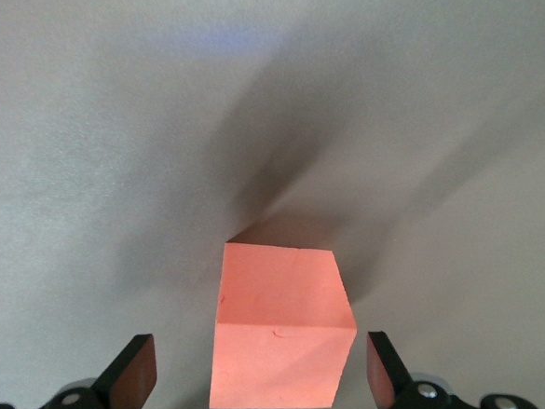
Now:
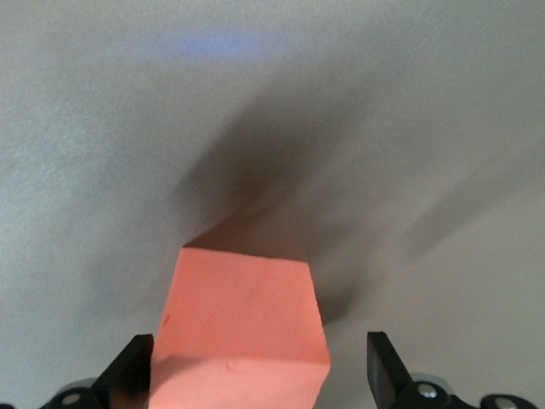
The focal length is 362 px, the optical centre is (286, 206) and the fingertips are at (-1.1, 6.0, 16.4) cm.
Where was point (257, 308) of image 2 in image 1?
[294, 287]
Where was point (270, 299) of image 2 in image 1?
[303, 280]
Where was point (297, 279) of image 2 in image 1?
[324, 263]
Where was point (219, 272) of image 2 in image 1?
[259, 261]
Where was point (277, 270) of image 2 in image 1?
[307, 257]
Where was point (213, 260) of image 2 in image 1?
[254, 252]
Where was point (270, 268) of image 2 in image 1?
[301, 256]
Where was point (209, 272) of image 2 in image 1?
[250, 261]
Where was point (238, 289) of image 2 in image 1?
[275, 273]
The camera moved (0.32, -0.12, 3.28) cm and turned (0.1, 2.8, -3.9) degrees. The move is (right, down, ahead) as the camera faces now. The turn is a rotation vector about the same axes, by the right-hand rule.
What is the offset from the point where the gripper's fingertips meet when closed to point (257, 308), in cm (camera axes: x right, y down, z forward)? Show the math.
Same point in image 1: (294, 287)
Lens distortion: small
Corrected for the turn = (294, 287) rotated by (-0.1, -2.8, 3.9) degrees = (271, 287)
Shift in y = 287 - 308 = -21 px
Pixels from centre = 287 - 206 = 81 px
Depth = (focal length · move down - pixels from centre · move ahead) / shift = (362 · (-0.12) - 81 · 3.28) / (-21) = (-43.44 - 265.68) / (-21) = -309.12 / (-21) = 14.7 cm
Right of the camera = (x - centre x) · depth / focal length = (257 - 286) · 14.7 / 362 = -1.2 cm
Down from the camera = (y - centre y) · depth / focal length = (308 - 206) · 14.7 / 362 = 4.1 cm
From the fingertips = (right, down, depth) - fingertips = (-1.2, 4.1, 14.7) - (-1.1, 6.0, 16.4) = (-0.1, -1.9, -1.7) cm
Is that point where the fingertips would close? no
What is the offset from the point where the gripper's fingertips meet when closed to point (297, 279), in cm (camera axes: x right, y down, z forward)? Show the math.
Same point in image 1: (324, 263)
Lens distortion: small
Corrected for the turn = (324, 263) rotated by (-0.1, -2.8, 3.9) degrees = (302, 265)
Shift in y = 265 - 279 = -14 px
Pixels from centre = 265 - 206 = 59 px
Depth = (focal length · move down - pixels from centre · move ahead) / shift = (362 · (-0.12) - 59 · 3.28) / (-14) = (-43.44 - 193.52) / (-14) = -236.96 / (-14) = 16.9 cm
Right of the camera = (x - centre x) · depth / focal length = (297 - 286) · 16.9 / 362 = 0.5 cm
Down from the camera = (y - centre y) · depth / focal length = (279 - 206) · 16.9 / 362 = 3.4 cm
From the fingertips = (right, down, depth) - fingertips = (0.5, 3.4, 16.9) - (-1.1, 6.0, 16.4) = (1.6, -2.6, 0.5) cm
Is that point where the fingertips would close? no
